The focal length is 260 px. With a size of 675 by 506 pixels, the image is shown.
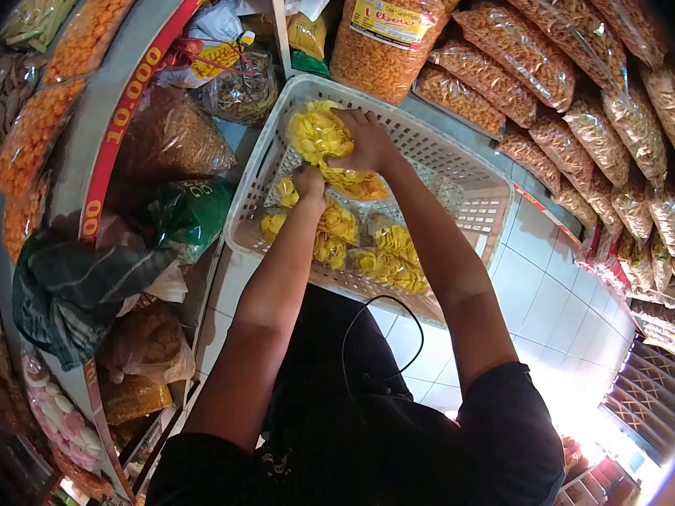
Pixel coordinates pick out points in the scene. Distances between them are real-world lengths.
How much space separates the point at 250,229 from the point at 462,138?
0.570 meters

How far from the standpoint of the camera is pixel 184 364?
1.805 feet

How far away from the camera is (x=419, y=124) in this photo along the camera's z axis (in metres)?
0.497

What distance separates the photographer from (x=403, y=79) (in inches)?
15.87

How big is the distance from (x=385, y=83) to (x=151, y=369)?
0.830 meters

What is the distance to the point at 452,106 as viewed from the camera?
46.1cm

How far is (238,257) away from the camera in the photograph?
0.750 metres

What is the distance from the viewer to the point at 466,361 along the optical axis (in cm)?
25.9

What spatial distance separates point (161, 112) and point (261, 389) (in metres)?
0.449

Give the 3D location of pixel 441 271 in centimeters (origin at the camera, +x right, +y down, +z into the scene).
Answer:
(14.3, 2.6, 33.7)

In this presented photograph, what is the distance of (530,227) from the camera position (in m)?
0.789

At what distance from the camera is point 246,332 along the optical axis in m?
0.296

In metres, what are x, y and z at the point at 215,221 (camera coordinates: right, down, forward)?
(-0.236, -0.060, 0.462)

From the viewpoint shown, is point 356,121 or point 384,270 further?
point 384,270

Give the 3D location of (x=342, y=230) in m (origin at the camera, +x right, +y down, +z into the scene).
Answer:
(0.013, -0.053, 0.618)

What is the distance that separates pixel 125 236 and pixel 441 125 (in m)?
0.698

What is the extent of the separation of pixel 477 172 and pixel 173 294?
73.3 centimetres

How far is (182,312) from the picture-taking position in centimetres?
57.0

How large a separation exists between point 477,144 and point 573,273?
88.7 cm
